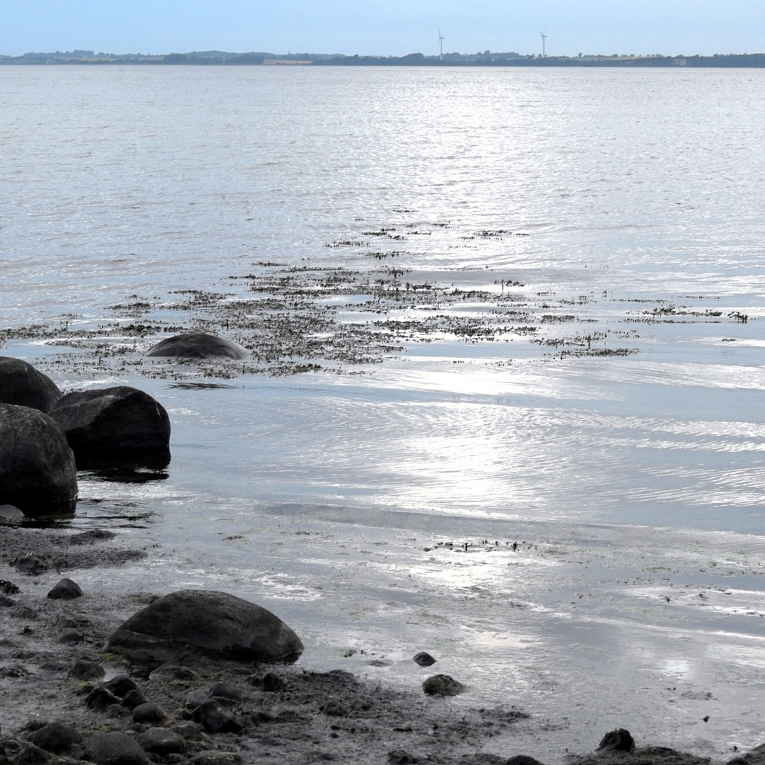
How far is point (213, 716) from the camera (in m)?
6.85
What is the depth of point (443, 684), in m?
7.53
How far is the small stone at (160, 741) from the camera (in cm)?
650.4
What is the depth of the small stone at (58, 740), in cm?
648.0
